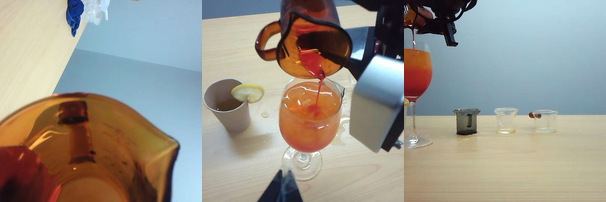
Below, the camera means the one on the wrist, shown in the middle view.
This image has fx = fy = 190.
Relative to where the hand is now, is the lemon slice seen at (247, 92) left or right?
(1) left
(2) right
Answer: 1
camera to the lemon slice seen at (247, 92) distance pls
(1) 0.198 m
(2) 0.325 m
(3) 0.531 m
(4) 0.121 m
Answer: 2
